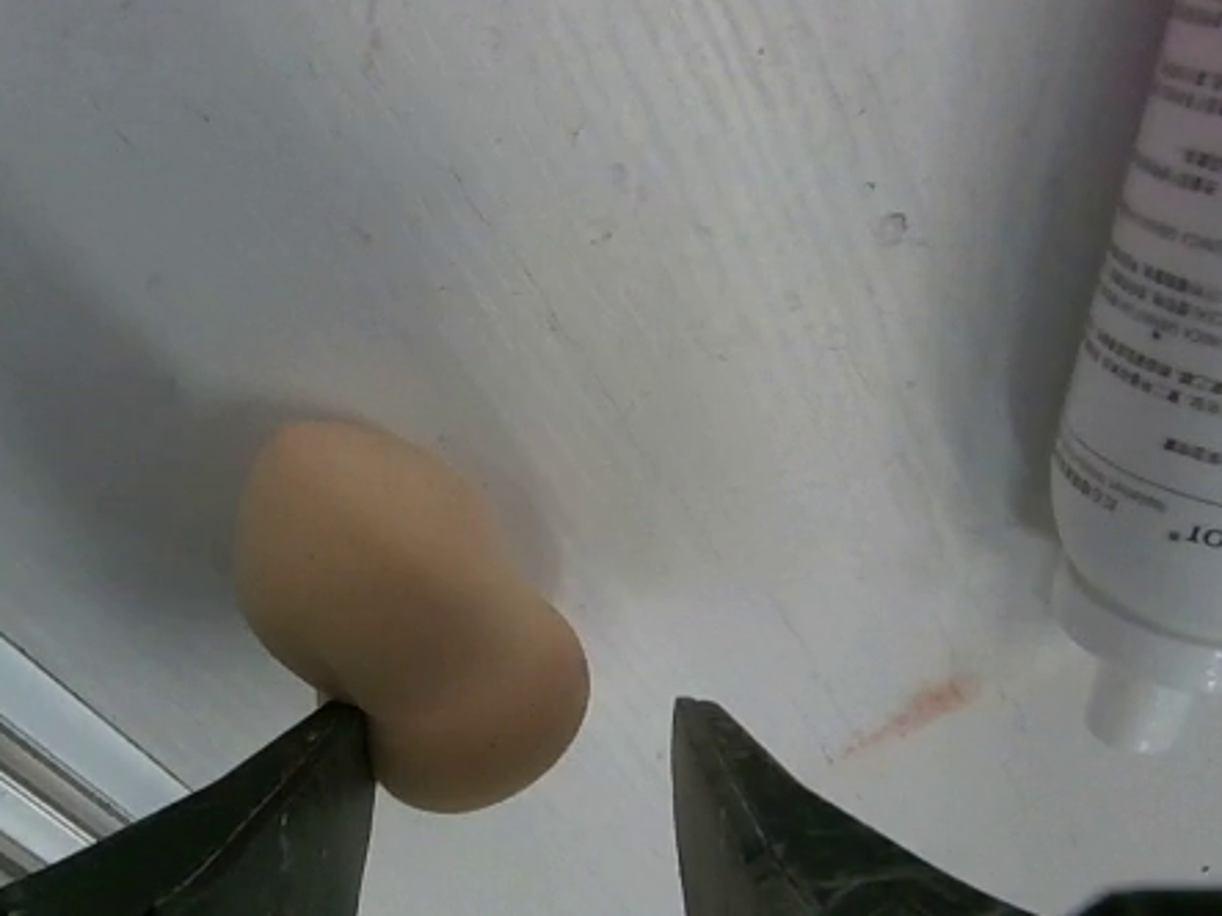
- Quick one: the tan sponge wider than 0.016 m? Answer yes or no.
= yes
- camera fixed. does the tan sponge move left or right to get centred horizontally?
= right
